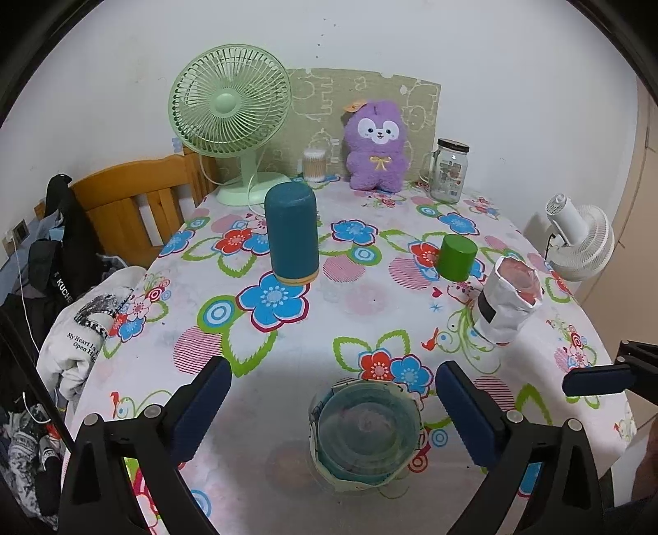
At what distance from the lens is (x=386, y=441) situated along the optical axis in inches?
4.33

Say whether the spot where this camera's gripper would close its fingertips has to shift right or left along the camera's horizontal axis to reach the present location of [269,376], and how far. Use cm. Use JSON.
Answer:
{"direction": "left", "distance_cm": 5.4}

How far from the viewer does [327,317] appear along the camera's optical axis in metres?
0.260

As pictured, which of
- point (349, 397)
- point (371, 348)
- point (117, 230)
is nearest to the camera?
point (349, 397)

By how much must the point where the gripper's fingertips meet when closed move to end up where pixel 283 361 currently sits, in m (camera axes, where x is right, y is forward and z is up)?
(-0.044, 0.090, -0.033)

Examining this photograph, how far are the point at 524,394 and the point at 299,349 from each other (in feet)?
0.770

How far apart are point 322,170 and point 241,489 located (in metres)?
0.601

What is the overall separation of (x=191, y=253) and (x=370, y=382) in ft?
1.096

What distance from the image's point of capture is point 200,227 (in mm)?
403

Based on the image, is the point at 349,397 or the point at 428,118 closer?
the point at 349,397

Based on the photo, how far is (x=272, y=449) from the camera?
0.527 feet

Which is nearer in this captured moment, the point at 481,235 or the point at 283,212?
the point at 283,212

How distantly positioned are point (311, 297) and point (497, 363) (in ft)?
0.713

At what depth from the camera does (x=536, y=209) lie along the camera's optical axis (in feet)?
2.111

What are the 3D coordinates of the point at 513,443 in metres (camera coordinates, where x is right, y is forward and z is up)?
(0.054, 0.049, -0.046)

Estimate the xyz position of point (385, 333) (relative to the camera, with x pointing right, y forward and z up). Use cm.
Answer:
(5.3, 24.6, -4.6)

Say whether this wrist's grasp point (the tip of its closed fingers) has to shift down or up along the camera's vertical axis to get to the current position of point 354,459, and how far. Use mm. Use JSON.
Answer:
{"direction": "down", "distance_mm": 49}

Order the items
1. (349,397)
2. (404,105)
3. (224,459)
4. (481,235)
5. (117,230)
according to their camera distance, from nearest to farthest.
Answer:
(349,397)
(224,459)
(481,235)
(404,105)
(117,230)

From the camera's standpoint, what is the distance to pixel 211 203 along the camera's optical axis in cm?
47.7

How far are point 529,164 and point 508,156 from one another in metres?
0.100

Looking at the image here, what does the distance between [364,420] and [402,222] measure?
368mm

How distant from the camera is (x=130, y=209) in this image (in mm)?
568

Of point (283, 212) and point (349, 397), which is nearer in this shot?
point (349, 397)

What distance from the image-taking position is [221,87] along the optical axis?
0.277m

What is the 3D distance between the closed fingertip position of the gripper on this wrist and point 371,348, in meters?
0.111

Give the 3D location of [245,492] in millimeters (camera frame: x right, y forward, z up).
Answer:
(-63, 131, -149)

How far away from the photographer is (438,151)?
0.454 meters
